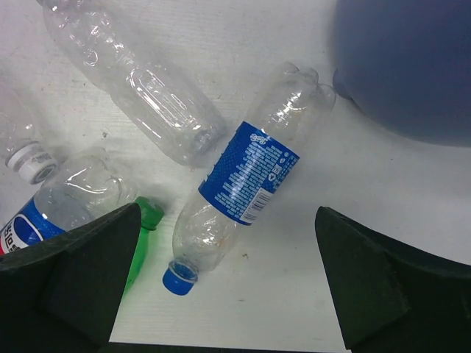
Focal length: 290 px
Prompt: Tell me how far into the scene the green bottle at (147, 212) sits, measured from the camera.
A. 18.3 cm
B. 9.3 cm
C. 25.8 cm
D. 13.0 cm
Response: C

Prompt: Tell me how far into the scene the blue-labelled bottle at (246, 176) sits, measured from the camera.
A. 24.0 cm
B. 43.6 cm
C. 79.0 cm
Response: A

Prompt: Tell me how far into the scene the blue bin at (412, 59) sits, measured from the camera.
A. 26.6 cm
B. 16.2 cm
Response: B

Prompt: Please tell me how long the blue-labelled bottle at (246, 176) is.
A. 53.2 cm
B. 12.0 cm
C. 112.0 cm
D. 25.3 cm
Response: D

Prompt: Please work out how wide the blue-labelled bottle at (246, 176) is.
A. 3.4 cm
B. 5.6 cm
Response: B

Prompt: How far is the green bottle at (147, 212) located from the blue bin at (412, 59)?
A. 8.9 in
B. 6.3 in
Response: A

